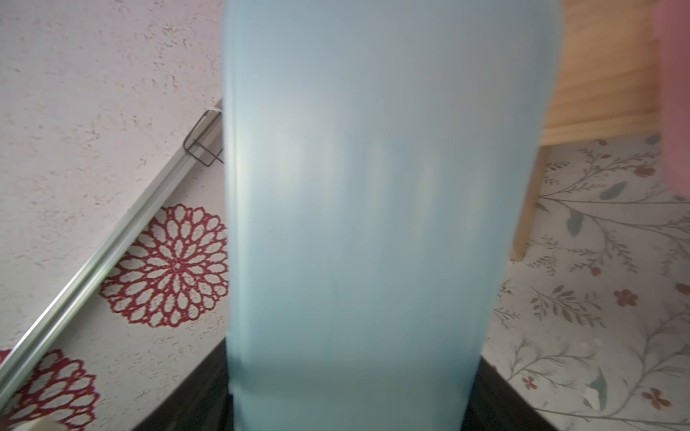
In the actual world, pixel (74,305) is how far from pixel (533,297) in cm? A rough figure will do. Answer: Approximately 62 cm
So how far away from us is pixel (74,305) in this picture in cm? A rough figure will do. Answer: Approximately 35 cm
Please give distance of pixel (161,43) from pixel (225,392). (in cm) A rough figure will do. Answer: Approximately 51 cm
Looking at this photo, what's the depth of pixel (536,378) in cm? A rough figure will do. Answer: Approximately 26 cm
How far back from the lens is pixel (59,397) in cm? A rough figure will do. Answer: Approximately 36 cm
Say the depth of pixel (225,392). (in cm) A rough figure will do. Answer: Approximately 7 cm
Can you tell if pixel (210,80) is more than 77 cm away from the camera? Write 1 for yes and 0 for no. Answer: 0
